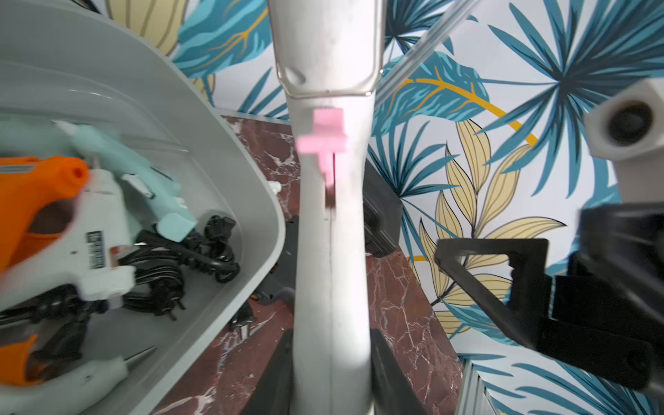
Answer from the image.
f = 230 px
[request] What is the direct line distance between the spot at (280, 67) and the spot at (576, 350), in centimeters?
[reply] Best guess: 20.0 centimeters.
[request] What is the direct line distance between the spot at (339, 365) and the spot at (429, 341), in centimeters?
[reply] Best guess: 60.2 centimeters.
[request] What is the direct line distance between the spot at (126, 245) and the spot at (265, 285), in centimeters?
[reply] Best guess: 15.4 centimeters.
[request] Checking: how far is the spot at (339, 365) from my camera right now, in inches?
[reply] The depth is 2.7 inches.
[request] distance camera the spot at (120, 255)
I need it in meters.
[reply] Estimated at 0.189 meters.
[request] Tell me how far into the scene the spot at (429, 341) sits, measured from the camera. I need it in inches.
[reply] Maybe 21.9 inches.
